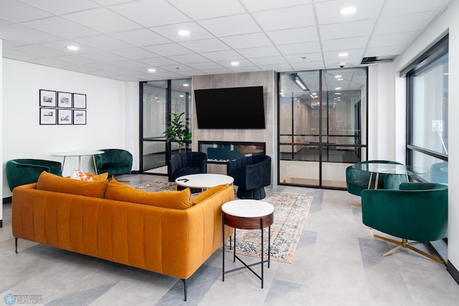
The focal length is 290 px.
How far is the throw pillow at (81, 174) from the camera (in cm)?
368.9
